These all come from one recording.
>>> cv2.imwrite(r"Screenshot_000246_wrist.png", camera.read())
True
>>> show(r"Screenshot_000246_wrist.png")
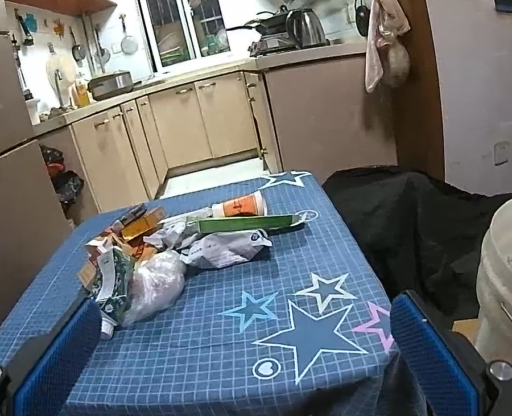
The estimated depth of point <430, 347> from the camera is 3.4 inches.
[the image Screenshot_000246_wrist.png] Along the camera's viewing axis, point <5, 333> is 17.0 inches out.
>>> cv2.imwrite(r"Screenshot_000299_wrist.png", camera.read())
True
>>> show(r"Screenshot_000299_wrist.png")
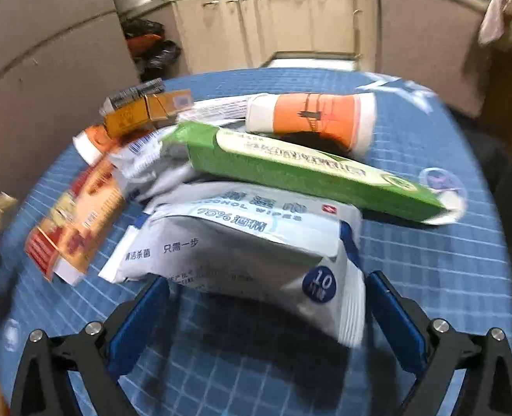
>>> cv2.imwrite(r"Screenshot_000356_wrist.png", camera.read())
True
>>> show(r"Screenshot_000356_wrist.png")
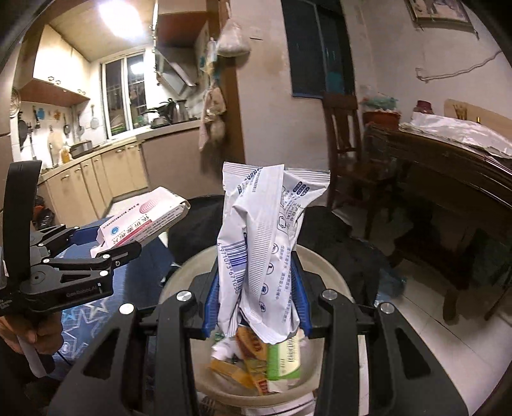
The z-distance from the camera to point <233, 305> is 3.8 inches.
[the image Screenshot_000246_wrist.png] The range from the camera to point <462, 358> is 2.9 inches.
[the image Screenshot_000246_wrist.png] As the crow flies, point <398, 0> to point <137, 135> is 69.0 inches.
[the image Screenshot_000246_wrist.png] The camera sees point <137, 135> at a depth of 85.1 inches.
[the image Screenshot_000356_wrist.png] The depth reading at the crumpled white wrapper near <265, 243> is 3.9 inches.
